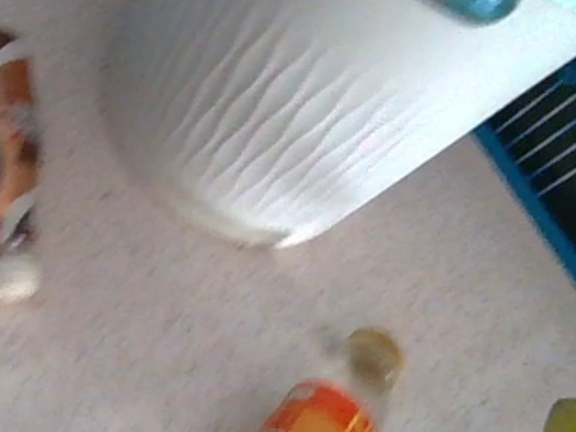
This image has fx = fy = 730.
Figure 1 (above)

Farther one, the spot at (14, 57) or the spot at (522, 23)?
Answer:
The spot at (14, 57).
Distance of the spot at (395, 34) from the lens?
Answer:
34.1cm.
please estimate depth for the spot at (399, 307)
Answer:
57.1cm.
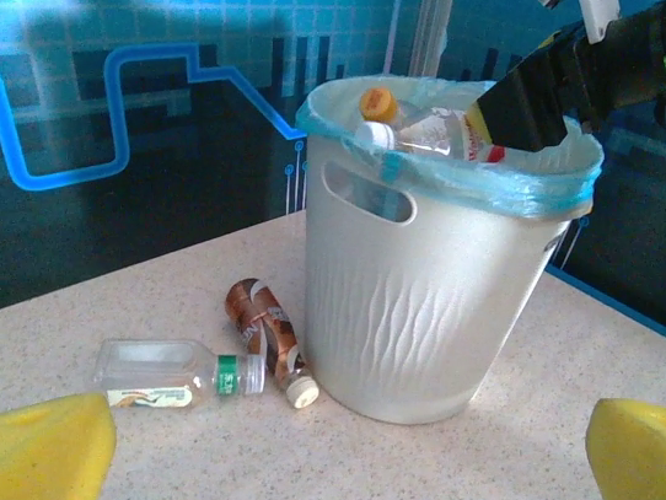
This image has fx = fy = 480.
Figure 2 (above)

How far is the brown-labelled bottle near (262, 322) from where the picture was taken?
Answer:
54.2cm.
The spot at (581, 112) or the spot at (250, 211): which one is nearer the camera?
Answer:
The spot at (581, 112).
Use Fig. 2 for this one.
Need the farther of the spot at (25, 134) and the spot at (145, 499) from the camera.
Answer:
The spot at (25, 134).
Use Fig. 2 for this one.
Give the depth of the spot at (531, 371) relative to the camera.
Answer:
59.3cm.
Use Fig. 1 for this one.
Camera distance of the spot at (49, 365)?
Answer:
40.8cm.
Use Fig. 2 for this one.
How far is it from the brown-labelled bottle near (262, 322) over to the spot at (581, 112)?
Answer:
37.8cm.
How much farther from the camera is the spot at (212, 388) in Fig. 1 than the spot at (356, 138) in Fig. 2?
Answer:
10.7cm.
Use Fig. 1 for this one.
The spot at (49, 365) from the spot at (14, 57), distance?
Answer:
18.7cm.
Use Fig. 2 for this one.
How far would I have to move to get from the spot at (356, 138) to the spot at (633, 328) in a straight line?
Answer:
57.4cm.
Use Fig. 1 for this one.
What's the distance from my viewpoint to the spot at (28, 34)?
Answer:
51.4cm.
